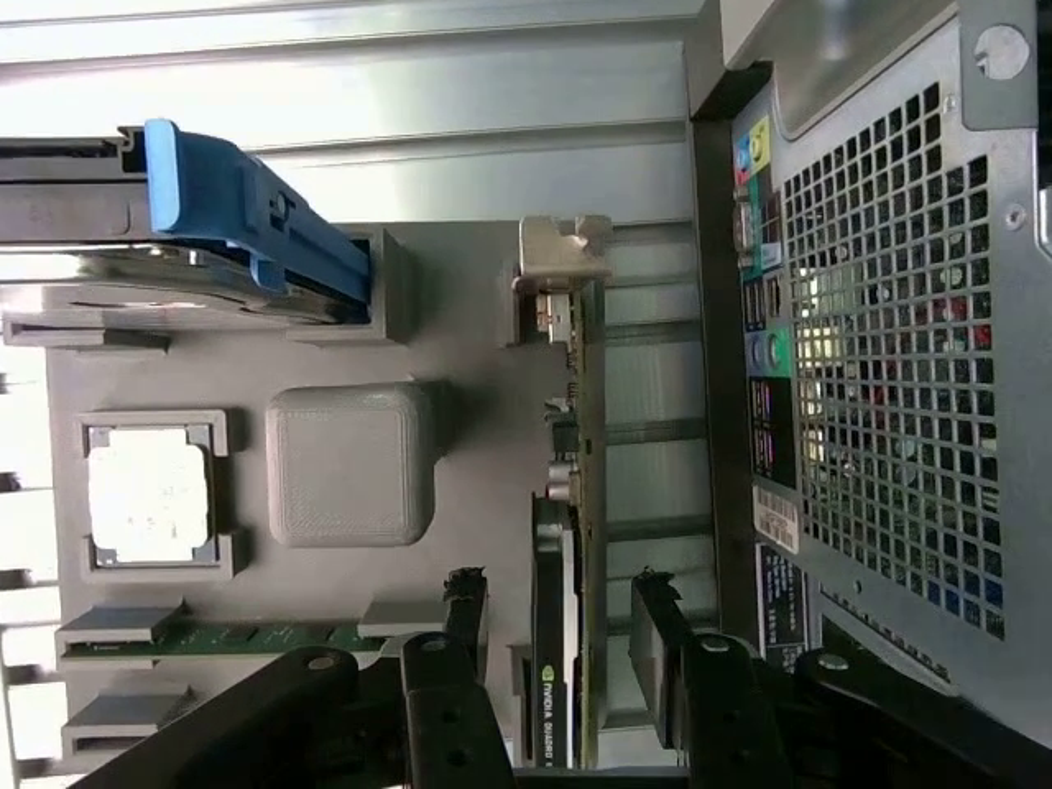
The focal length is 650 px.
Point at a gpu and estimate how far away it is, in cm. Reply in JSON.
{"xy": [574, 446], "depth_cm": 18.3}
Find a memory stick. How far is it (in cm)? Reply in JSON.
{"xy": [216, 632], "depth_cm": 24.7}
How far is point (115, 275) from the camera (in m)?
0.112
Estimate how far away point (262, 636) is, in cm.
24.2
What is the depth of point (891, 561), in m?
0.158
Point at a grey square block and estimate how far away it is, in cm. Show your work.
Location: (349, 466)
Edge pixels: (267, 469), (434, 463)
Size in pixels = sqrt((434 - 267)^2 + (469 - 463)^2) = 167 px
Actual size ≈ 3.0 cm
Depth = focal length * actual size / size in pixels = 650 * 3.0 / 167 = 11.7 cm
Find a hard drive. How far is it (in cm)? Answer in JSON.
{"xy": [249, 216], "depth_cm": 10.8}
